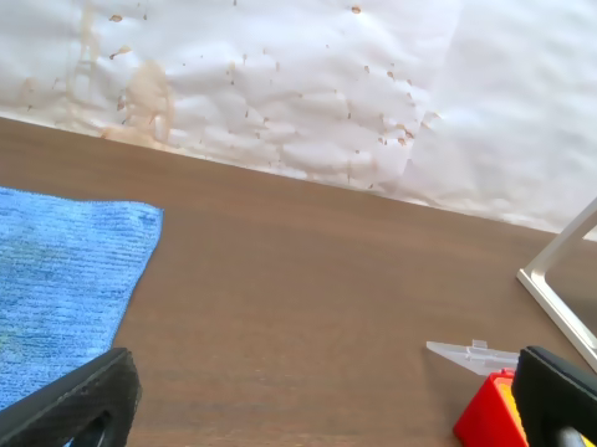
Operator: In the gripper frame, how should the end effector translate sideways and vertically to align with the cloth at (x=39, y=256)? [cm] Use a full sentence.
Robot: The in-plane displacement from the gripper axis to the cloth at (x=39, y=256) amounts to 24.4 cm to the left and 9.7 cm down.
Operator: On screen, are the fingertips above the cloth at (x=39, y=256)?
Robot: No.
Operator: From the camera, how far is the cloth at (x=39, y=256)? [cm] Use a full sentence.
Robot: The distance from the camera to the cloth at (x=39, y=256) is 33.2 cm.
